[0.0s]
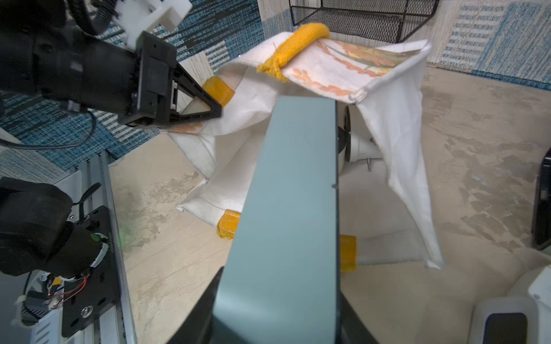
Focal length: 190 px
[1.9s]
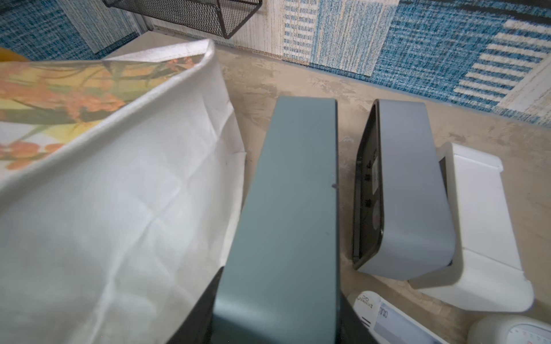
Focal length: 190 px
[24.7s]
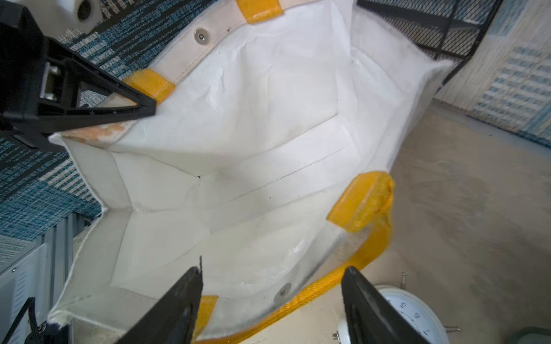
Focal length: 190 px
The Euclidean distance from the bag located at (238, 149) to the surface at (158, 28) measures 30.1 cm.
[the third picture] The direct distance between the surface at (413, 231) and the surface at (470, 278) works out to 6.8 cm.
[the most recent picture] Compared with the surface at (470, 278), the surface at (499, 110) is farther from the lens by 8.1 cm.
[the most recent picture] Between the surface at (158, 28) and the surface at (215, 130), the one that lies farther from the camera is the surface at (158, 28).
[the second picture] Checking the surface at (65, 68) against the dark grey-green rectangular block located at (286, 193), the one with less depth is the dark grey-green rectangular block located at (286, 193).
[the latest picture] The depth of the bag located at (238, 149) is 31.2 cm.
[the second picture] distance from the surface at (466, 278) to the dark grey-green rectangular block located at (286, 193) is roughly 15.4 cm
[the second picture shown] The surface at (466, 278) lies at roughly 13.9 cm from the camera.
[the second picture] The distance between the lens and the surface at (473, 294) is 14.2 cm.
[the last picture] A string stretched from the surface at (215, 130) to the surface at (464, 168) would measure 36.9 cm.
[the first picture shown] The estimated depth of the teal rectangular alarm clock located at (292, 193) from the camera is 8.9 cm.
